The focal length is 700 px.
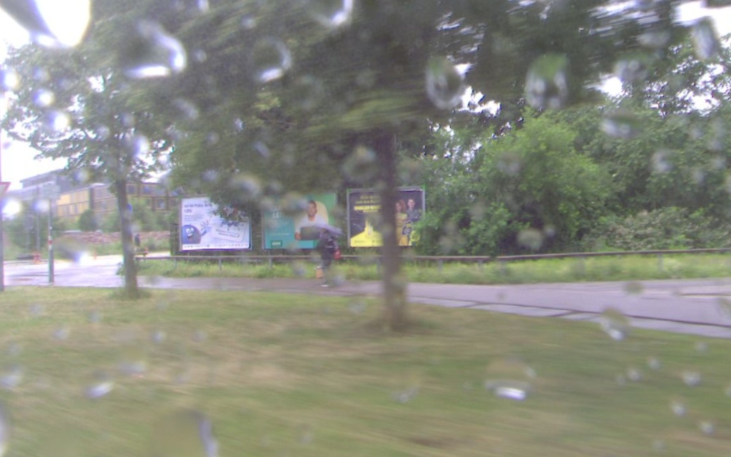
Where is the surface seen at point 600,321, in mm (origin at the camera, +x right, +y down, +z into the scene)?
(3862, 1485, 11057)

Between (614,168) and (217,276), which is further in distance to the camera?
(614,168)

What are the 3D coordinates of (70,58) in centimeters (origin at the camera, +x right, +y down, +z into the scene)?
(-584, -330, 1532)

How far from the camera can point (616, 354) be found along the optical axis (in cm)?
847

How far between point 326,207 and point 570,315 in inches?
902

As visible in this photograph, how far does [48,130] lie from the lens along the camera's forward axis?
17159mm

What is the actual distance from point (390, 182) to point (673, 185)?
78.4 ft

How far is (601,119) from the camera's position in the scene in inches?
1404

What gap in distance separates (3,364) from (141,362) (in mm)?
1390

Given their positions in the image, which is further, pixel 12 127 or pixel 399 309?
pixel 12 127

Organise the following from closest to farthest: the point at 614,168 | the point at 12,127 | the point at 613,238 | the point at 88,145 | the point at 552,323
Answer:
the point at 552,323
the point at 88,145
the point at 12,127
the point at 613,238
the point at 614,168

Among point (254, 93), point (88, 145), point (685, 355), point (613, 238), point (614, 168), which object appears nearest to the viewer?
point (254, 93)

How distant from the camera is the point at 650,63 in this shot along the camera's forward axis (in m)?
7.41

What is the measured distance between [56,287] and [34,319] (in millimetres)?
9930

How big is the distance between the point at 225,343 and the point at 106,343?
1.51 m

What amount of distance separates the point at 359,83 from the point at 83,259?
172ft

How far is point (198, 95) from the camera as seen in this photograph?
8.70 metres

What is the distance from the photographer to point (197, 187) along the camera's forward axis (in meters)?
12.4

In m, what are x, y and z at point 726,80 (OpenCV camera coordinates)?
(22.83, -9.07, 41.51)

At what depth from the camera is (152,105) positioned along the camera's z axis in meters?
9.25

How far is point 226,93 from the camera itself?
7.49m

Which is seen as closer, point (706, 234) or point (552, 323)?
point (552, 323)

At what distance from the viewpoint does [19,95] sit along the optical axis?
1859cm
